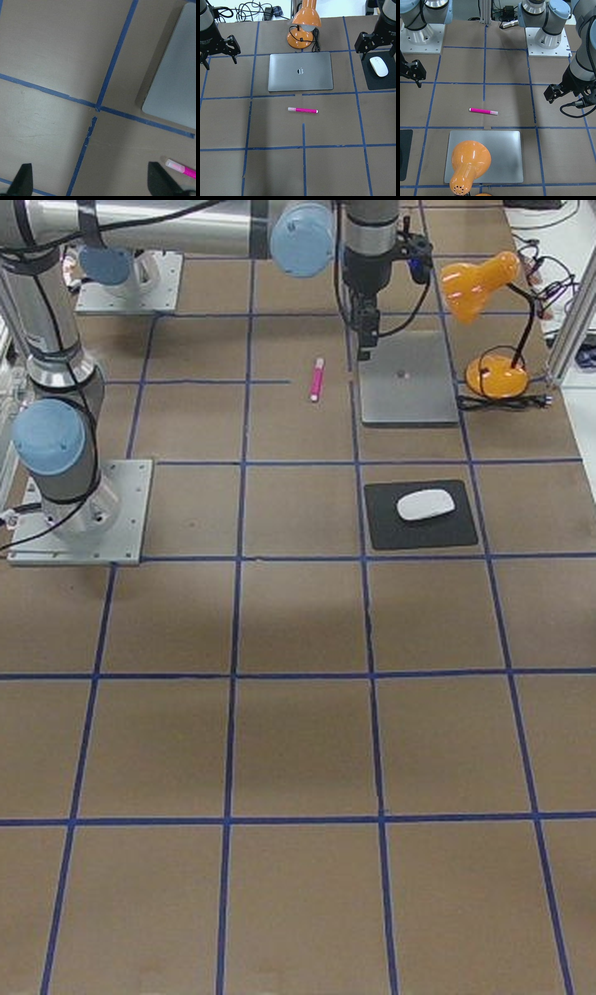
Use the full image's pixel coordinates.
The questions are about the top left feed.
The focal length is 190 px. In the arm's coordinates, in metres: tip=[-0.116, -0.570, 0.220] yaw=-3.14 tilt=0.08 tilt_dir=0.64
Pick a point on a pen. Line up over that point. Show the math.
Pen: at (187, 171)
Where the gripper would land: (88, 108)
Gap right in the image ~ 0.205 m
Gap up in the image ~ -0.134 m
Image right, in the arm's axes = (cos(yaw), sin(yaw)) = (cos(-3.14), sin(-3.14)) = (-1.000, -0.002)
Image up, in the arm's axes = (-sin(yaw), cos(yaw)) = (0.002, -1.000)
Move = gap right * image right + gap up * image up = 0.205 * (-1.000, -0.002) + (-0.134) * (0.002, -1.000) = (-0.205, 0.134) m
Target = tip + move = (-0.116, -0.570) + (-0.205, 0.134) = (-0.321, -0.436) m
Length of the move = sqrt((-0.205)**2 + 0.134**2) = 0.245 m
Lined up to begin with (within 0.02 m)? 0.245 >= 0.02, so no
